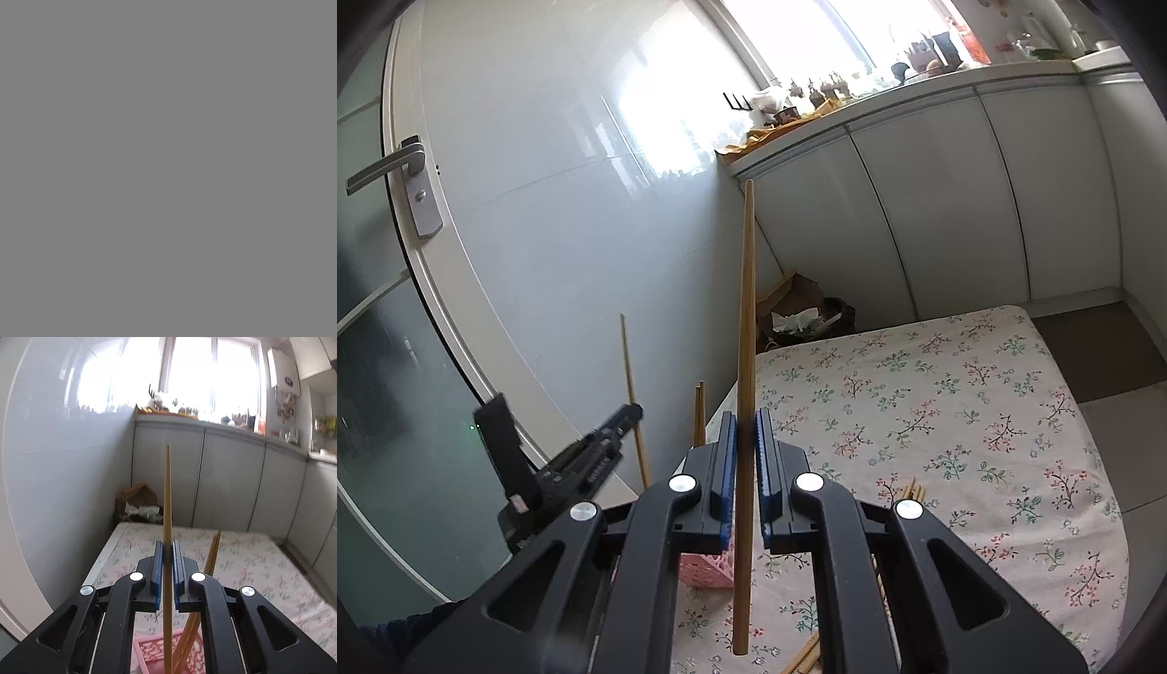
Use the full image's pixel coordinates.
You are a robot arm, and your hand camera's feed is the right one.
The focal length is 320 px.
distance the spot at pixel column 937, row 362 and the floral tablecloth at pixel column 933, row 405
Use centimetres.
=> 8.8 centimetres
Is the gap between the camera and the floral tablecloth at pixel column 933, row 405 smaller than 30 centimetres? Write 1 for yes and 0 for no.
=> 0
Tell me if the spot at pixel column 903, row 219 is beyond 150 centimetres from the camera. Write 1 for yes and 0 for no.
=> 0
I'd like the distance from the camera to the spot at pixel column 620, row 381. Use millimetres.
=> 569 millimetres
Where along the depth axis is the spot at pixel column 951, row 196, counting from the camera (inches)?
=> 25.8 inches
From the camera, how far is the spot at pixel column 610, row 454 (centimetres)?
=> 20.1 centimetres
